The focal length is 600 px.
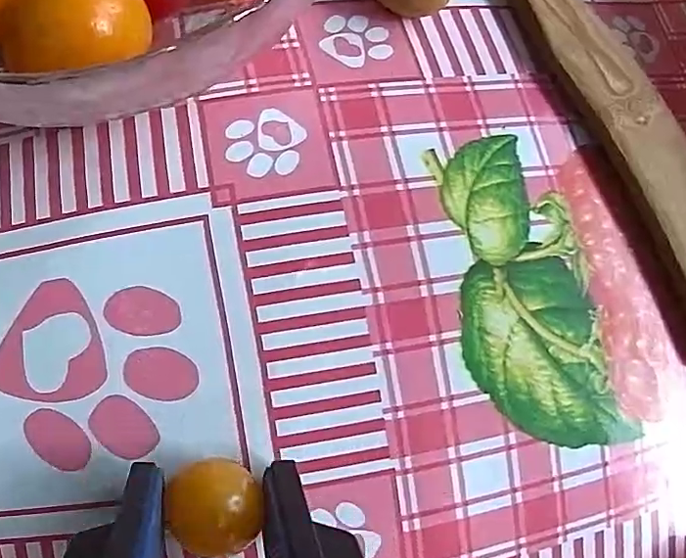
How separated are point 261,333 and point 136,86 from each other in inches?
2.32

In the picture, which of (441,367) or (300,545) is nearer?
(300,545)

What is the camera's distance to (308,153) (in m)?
0.142

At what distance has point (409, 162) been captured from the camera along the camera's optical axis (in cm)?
14.6

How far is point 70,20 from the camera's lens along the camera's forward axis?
0.106 metres

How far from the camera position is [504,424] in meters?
0.136

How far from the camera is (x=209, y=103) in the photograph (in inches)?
5.58

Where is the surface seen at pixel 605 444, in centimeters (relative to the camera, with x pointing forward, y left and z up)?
(14.0, -6.9, -4.0)

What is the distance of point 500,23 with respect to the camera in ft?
0.532

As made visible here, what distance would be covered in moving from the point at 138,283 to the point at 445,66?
0.098m

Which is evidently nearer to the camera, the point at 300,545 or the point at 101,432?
the point at 300,545

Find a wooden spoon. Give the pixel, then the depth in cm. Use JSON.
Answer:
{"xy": [595, 74], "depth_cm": 15.4}

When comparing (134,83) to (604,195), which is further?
(604,195)

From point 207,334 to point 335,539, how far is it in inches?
2.29

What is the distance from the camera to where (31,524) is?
0.113 meters

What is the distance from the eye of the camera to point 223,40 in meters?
0.101

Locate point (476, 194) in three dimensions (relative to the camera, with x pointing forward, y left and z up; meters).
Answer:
(0.147, -0.034, 0.021)

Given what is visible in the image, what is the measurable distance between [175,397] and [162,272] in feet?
0.093
